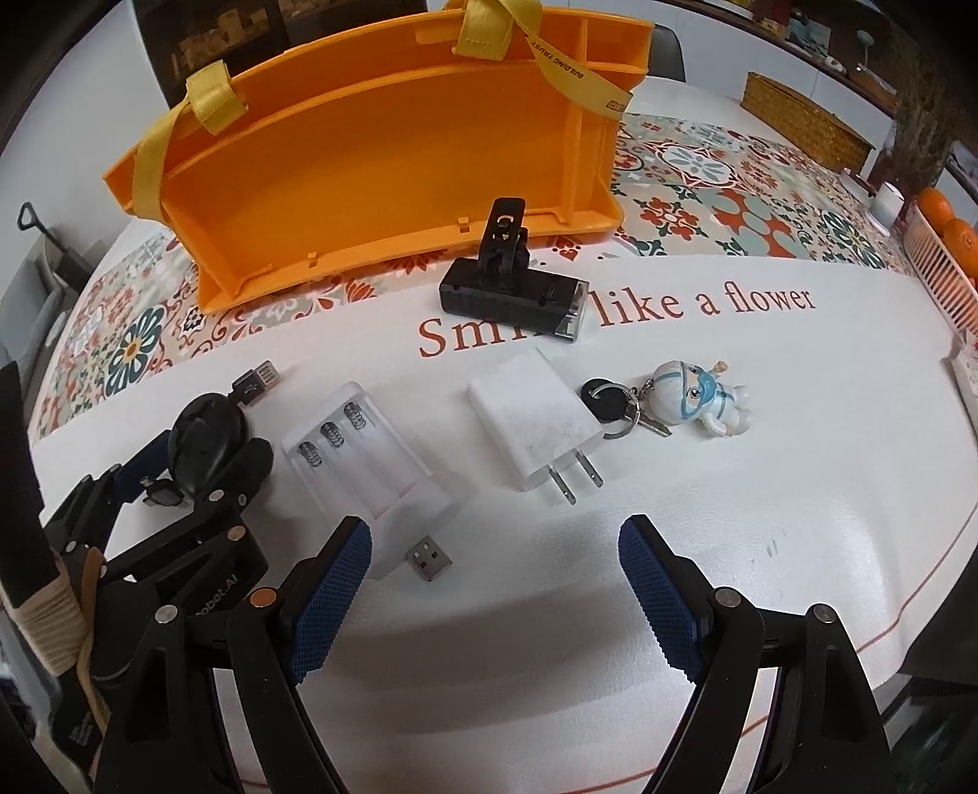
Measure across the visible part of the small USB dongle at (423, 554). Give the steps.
Actual size: about 1.5 cm
Edge pixels: (415, 544), (440, 573)
Size in pixels = sqrt((440 - 415)^2 + (573 - 544)^2) = 38 px
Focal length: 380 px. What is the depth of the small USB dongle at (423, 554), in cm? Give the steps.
Depth = focal length * actual size / size in pixels = 380 * 1.5 / 38 = 15.0 cm
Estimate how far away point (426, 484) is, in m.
0.139
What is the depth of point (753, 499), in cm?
14.2
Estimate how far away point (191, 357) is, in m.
0.198
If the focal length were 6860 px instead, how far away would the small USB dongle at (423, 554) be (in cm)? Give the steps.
Depth = focal length * actual size / size in pixels = 6860 * 1.5 / 38 = 270.8 cm
